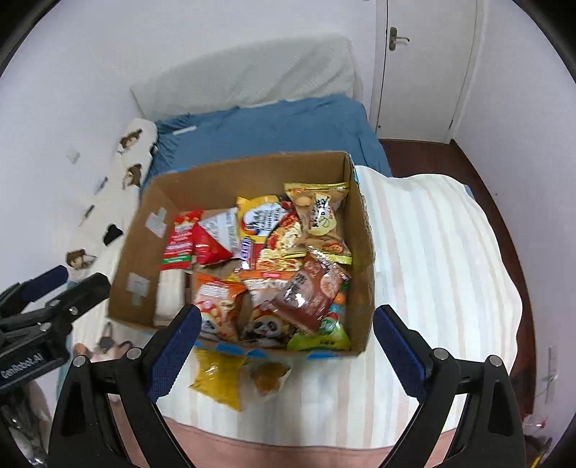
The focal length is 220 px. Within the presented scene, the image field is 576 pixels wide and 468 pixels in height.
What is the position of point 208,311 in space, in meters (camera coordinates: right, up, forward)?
(-0.105, -0.090, 0.281)

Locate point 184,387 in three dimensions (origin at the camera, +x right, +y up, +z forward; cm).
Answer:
(-15.9, -22.5, 27.2)

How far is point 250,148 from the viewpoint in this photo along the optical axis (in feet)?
3.421

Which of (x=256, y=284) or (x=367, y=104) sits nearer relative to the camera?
(x=256, y=284)

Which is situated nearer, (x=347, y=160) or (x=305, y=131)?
(x=347, y=160)

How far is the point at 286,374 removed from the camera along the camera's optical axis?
0.860 feet

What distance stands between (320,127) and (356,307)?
107.4cm

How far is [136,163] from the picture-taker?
3.241 ft

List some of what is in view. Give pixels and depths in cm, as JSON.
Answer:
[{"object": "brown packet", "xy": [310, 292], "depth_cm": 25.4}, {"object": "white-and-beige striped blanket", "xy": [432, 274], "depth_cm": 27.2}, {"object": "cardboard box", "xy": [362, 252], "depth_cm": 24.0}, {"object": "yellow packet", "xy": [218, 378], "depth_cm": 26.1}]

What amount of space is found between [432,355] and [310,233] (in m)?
0.220

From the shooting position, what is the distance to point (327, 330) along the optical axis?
0.247m

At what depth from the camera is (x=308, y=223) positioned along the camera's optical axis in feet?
0.949

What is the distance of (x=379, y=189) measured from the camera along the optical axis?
0.348 meters

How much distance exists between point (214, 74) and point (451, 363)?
5.376 ft

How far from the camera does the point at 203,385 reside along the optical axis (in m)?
0.259

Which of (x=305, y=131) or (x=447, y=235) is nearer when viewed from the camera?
(x=447, y=235)

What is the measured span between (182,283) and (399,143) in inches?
79.23

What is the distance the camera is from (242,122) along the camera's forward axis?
117.2cm
